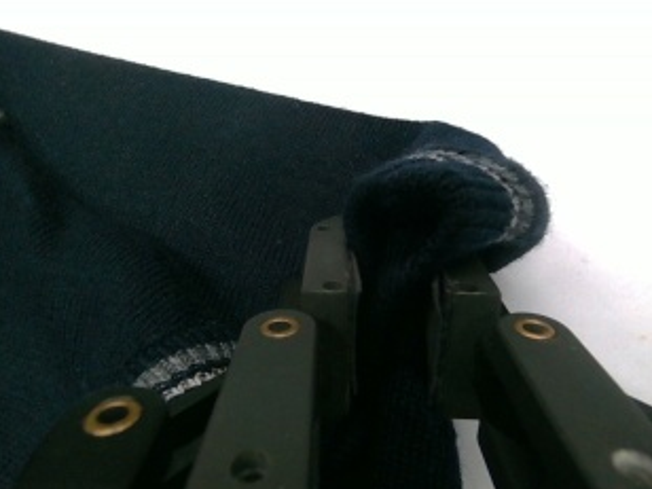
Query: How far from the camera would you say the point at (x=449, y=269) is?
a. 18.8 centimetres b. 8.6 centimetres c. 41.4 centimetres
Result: b
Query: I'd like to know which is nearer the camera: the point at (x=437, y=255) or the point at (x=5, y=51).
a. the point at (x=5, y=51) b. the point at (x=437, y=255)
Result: b
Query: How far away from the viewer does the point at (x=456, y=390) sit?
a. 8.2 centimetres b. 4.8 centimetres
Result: a
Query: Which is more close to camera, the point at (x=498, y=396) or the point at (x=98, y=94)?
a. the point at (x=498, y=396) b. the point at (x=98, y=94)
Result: a
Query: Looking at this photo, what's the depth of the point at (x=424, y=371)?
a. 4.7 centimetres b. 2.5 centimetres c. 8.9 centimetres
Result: c
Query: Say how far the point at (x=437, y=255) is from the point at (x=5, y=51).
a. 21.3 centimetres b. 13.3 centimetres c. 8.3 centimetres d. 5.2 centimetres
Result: a
